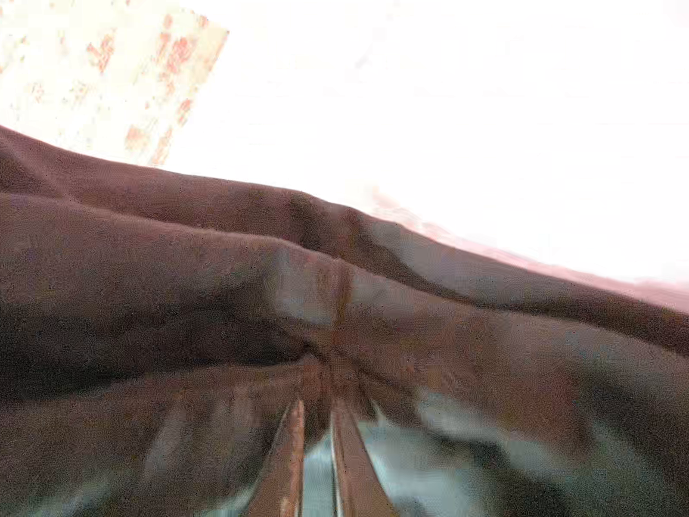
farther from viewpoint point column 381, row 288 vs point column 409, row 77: point column 409, row 77
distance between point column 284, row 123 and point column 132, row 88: 29.8 cm
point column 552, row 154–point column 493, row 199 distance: 2.6 cm
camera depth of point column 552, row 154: 12.9 cm
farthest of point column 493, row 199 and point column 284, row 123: point column 284, row 123
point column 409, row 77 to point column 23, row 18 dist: 43.6 cm
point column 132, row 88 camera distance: 37.0 cm
